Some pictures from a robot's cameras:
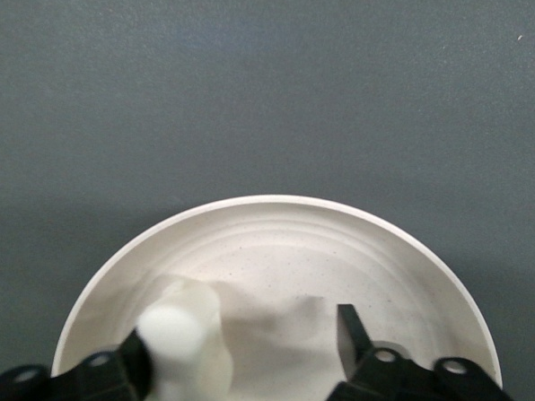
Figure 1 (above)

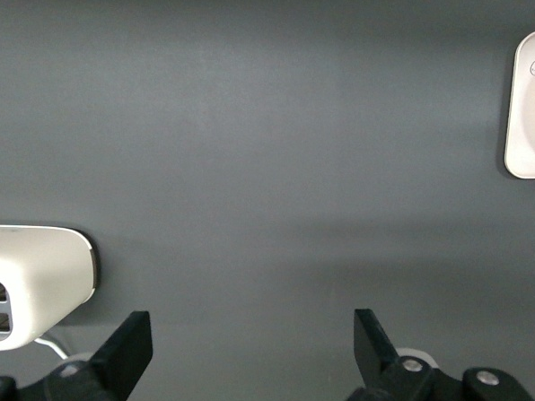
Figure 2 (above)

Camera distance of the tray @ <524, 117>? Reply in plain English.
It's about 534 mm away.
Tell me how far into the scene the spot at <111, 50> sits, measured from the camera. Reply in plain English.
547 mm or so.
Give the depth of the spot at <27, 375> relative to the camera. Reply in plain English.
Its depth is about 647 mm.
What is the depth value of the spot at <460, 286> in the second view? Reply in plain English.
585 mm or so.
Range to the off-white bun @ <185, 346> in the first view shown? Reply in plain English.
It's about 130 mm away.
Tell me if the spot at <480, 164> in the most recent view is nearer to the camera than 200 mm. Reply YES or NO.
NO.
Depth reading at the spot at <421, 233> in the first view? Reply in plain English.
I'd estimate 170 mm.
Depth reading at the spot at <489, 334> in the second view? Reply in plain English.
Estimated at 596 mm.
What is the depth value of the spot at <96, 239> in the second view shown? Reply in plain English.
That's 598 mm.
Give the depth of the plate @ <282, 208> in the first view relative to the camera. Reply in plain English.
Approximately 158 mm.
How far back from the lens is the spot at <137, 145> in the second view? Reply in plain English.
Maybe 569 mm.
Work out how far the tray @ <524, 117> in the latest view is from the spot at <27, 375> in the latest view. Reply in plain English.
About 969 mm apart.
